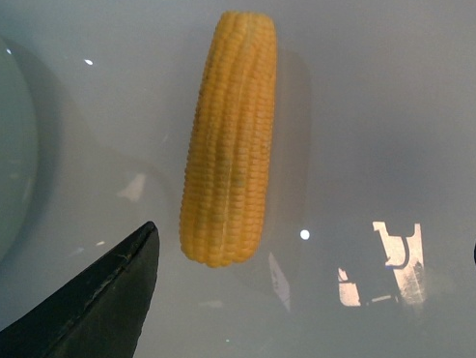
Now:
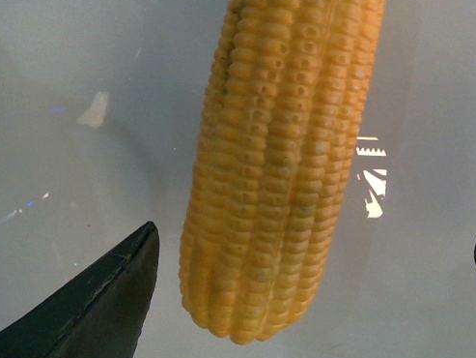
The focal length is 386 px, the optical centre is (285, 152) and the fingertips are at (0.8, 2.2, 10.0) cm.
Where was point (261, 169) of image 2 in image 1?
[214, 163]
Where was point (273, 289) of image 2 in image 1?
[225, 228]
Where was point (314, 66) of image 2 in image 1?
[234, 112]
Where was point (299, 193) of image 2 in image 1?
[234, 174]
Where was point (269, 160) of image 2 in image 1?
[217, 158]
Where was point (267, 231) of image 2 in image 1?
[219, 195]
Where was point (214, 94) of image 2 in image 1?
[194, 132]
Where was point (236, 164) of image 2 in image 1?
[202, 162]
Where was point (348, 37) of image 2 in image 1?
[250, 98]
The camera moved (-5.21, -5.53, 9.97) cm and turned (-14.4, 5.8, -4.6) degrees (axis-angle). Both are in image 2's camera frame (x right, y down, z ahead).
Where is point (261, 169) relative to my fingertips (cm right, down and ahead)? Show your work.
In image 1: (214, 163)
Lens distortion: small
Corrected for the turn = (214, 163) rotated by (14.4, -5.8, 4.6) degrees = (173, 56)
Shift in y = 56 - 169 = -113 px
Pixels from centre = 56 - 152 = -96 px
Depth = (focal length · move down - pixels from centre · move ahead) / shift = (386 · (-5.53) - (-96) · 9.97) / (-113) = (-2134.58 - (-957.12)) / (-113) = -1177.46 / (-113) = 10.4 cm
Right of the camera = (x - centre x) · depth / focal length = (261 - 285) · 10.4 / 386 = -0.6 cm
Down from the camera = (y - centre y) · depth / focal length = (169 - 152) · 10.4 / 386 = 0.5 cm
From the fingertips = (right, down, depth) - fingertips = (-0.6, 0.5, 10.4) - (0.8, 2.2, 10.0) = (-1.4, -1.7, 0.4) cm
Between the fingers? maybe
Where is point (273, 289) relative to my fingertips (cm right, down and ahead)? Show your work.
In image 1: (225, 228)
Lens distortion: small
Corrected for the turn = (225, 228) rotated by (14.4, -5.8, 4.6) degrees = (183, 124)
Shift in y = 124 - 289 = -165 px
Pixels from centre = 124 - 152 = -28 px
Depth = (focal length · move down - pixels from centre · move ahead) / shift = (386 · (-5.53) - (-28) · 9.97) / (-165) = (-2134.58 - (-279.16)) / (-165) = -1855.42 / (-165) = 11.2 cm
Right of the camera = (x - centre x) · depth / focal length = (273 - 285) · 11.2 / 386 = -0.3 cm
Down from the camera = (y - centre y) · depth / focal length = (289 - 152) · 11.2 / 386 = 4.0 cm
From the fingertips = (right, down, depth) - fingertips = (-0.3, 4.0, 11.2) - (0.8, 2.2, 10.0) = (-1.1, 1.8, 1.2) cm
Between the fingers? no
